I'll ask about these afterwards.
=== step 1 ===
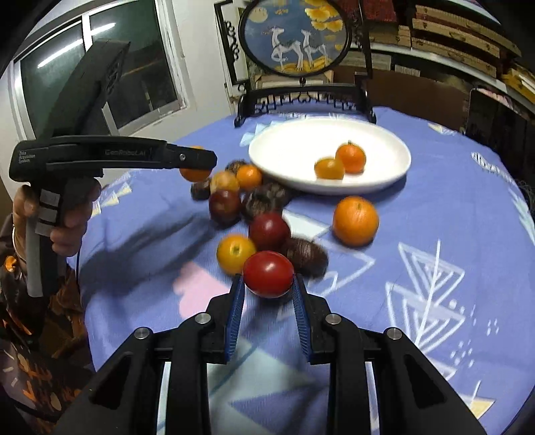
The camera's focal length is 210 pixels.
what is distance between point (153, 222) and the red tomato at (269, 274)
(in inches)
The straight-line distance between point (153, 222) and the red tomato at (269, 274) is 8.9 in.
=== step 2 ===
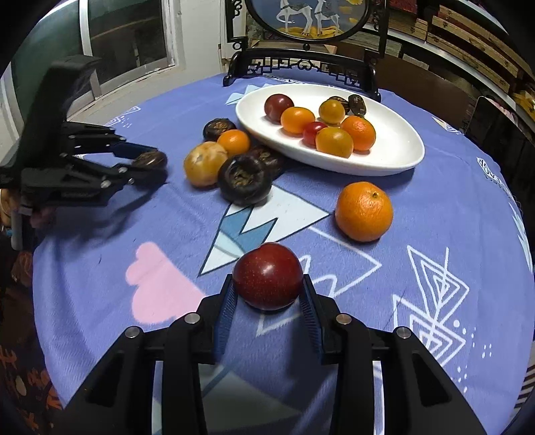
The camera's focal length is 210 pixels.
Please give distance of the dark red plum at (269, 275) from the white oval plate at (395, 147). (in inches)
A string stretched from the dark red plum at (269, 275) to the white oval plate at (395, 147) would measure 9.8 in.
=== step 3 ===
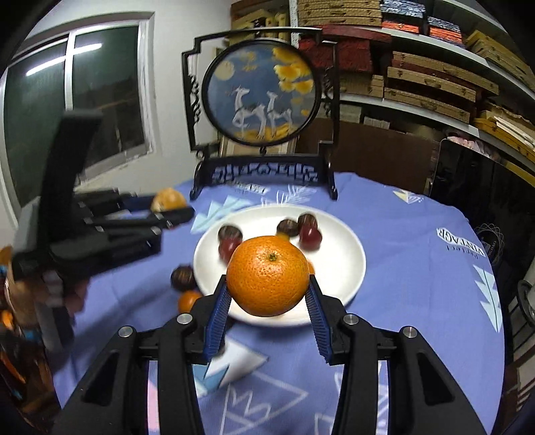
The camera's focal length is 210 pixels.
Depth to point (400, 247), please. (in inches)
The camera depth at point (400, 247) is 13.0 in.
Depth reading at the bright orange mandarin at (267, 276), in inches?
Seen from the camera, the bright orange mandarin at (267, 276) lies at a depth of 3.7 in.
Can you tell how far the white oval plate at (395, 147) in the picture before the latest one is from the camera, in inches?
The white oval plate at (395, 147) in the picture before the latest one appears at a camera distance of 8.8 in.
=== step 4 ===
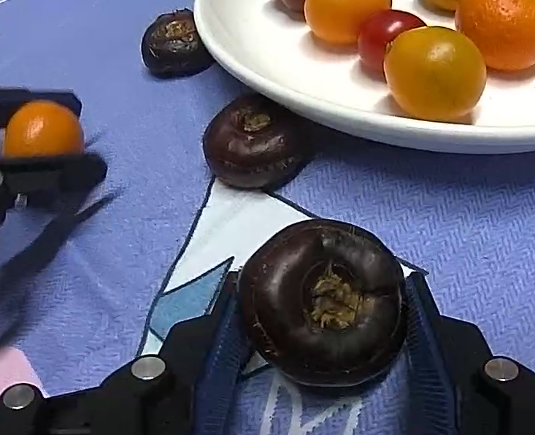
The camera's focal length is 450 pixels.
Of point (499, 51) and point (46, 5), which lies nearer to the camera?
In the depth comparison of point (499, 51) and point (46, 5), the closer one is point (499, 51).
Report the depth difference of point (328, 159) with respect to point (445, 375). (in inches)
The distance from the camera to point (328, 159) exceeds that to point (445, 375) by 3.7 in.
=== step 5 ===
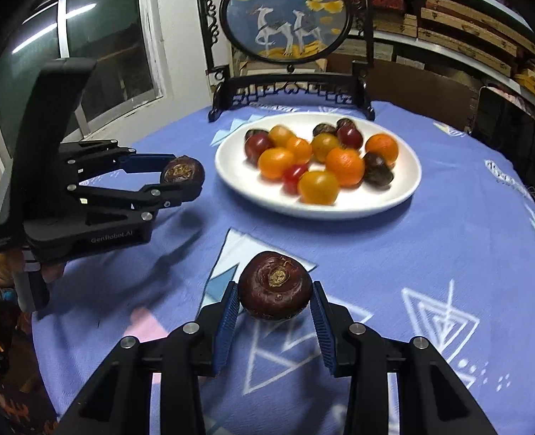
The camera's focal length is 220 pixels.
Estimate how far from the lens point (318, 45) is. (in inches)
Relative to the camera, point (318, 45) sits at a depth of 15.0 in.
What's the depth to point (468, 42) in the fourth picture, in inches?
Point (468, 42) in the fourth picture is at a depth of 5.4 in.
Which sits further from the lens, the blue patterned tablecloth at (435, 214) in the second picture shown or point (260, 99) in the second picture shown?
Of point (260, 99) in the second picture shown and the blue patterned tablecloth at (435, 214) in the second picture shown, the more remote from the camera is point (260, 99) in the second picture shown.
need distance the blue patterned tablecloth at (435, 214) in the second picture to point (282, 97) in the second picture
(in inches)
Point (282, 97) in the second picture lies at a distance from the blue patterned tablecloth at (435, 214) in the second picture of about 9.0 in.
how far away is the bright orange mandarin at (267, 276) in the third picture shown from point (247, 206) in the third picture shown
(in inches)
A string stretched from point (247, 206) in the third picture shown to the bright orange mandarin at (267, 276) in the third picture shown would measure 15.4 in.
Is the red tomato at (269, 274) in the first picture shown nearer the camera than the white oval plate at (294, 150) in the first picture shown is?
Yes
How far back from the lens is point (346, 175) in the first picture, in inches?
The z-distance from the camera to point (346, 175) in the first picture is 10.3 in.
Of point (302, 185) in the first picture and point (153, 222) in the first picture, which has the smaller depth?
Checking point (302, 185) in the first picture against point (153, 222) in the first picture, the one with less depth is point (302, 185) in the first picture.
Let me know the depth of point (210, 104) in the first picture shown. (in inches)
Measured from the camera, point (210, 104) in the first picture shown is 49.5 in away.
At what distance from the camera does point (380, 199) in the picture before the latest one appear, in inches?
Point (380, 199) in the picture before the latest one is at a depth of 6.2 in.
